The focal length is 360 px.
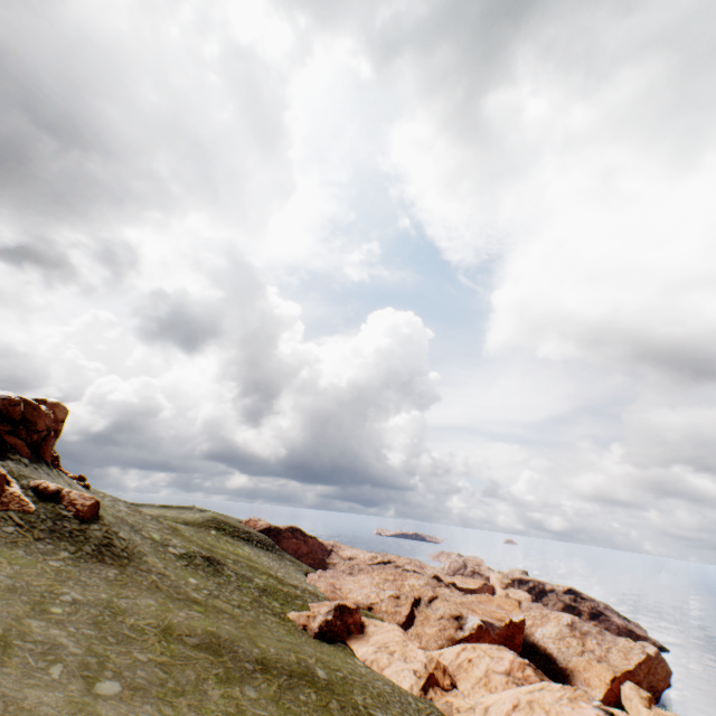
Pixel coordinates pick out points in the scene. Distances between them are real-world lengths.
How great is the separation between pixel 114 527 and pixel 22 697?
945 inches

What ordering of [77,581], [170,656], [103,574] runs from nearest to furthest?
[170,656] → [77,581] → [103,574]

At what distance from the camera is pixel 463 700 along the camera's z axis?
29.1 m

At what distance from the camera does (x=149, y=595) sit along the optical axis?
2411 centimetres

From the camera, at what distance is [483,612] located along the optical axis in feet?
199

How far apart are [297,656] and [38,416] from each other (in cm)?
3215

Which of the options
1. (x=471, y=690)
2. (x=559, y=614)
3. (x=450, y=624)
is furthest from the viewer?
(x=559, y=614)

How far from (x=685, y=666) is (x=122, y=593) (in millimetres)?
115582

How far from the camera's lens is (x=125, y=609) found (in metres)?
20.5

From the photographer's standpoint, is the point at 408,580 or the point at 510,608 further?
the point at 408,580

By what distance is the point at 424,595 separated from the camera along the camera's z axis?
62.1 meters

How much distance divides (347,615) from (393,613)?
54.9 feet

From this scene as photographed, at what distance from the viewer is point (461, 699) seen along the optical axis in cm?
2941

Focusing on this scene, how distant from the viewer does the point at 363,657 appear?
3491cm

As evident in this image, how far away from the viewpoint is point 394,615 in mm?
53906

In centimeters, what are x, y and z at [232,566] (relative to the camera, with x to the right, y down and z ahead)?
(-1596, 2646, 4541)

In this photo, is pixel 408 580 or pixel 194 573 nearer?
pixel 194 573

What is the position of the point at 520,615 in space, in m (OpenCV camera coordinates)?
(27.48, 43.53, 60.44)

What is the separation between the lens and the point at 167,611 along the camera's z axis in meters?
22.9

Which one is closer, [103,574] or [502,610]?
[103,574]

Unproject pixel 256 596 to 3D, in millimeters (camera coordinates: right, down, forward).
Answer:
(-10782, 25437, 38125)

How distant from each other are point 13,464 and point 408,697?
36.0 m

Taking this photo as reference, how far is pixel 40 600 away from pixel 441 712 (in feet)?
94.6
